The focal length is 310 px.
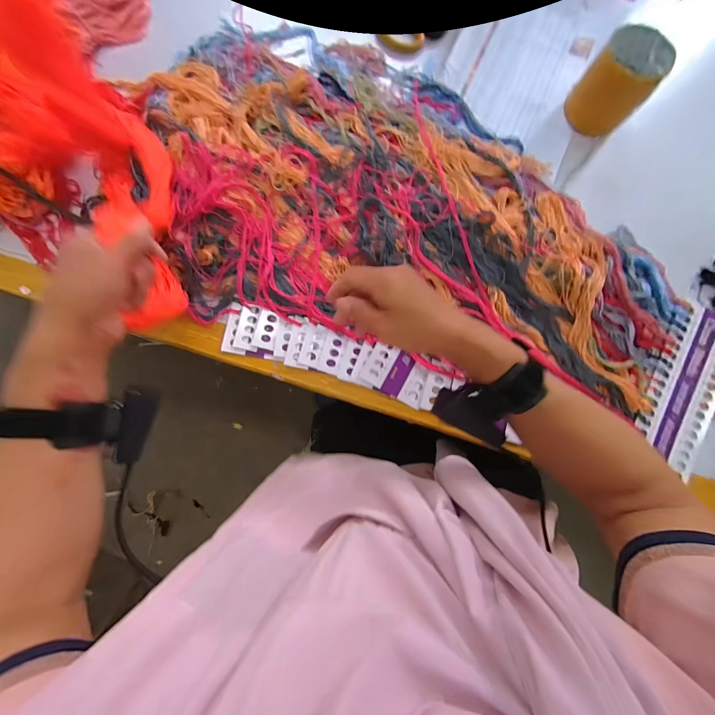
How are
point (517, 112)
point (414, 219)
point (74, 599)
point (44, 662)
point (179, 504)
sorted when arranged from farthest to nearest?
1. point (179, 504)
2. point (517, 112)
3. point (414, 219)
4. point (74, 599)
5. point (44, 662)

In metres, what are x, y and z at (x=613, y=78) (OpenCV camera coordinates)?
(0.333, -0.363, 0.406)

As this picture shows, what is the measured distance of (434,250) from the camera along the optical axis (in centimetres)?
39.5

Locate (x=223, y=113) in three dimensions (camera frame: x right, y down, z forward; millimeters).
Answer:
(-175, -318, 407)

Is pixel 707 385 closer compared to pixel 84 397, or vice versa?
pixel 84 397

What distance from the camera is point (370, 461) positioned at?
402mm

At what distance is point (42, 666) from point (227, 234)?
0.399m

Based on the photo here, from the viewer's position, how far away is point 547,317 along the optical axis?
0.392 metres

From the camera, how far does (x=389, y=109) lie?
44.2 centimetres

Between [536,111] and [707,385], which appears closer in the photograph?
[707,385]

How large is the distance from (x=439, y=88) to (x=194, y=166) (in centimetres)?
36.4

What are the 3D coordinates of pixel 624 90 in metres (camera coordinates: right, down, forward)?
(0.344, -0.343, 0.401)

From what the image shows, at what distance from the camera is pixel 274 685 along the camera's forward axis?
160 millimetres

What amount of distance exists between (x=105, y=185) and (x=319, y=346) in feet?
1.153

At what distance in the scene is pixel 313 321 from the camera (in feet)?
1.318

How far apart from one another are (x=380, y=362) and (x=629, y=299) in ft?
1.048

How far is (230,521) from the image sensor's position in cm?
31.4

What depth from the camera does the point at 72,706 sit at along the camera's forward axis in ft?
0.540

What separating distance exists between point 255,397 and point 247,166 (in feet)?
2.711

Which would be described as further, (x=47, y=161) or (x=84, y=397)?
(x=47, y=161)

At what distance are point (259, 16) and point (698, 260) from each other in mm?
744

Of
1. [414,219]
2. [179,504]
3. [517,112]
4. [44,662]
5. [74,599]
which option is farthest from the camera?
[179,504]

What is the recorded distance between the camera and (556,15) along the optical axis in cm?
48.6
